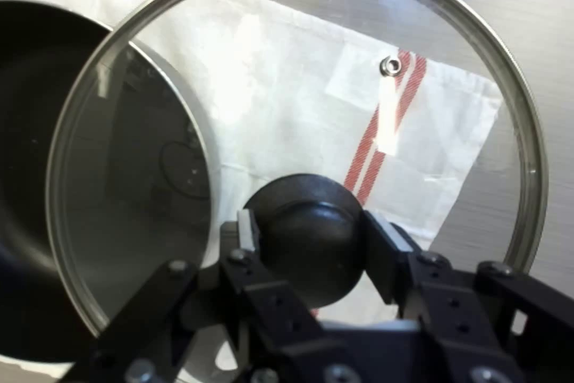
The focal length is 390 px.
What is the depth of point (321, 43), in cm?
33.0
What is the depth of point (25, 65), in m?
0.336
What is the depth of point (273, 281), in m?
0.106
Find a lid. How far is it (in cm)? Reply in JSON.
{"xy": [362, 92], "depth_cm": 33.6}
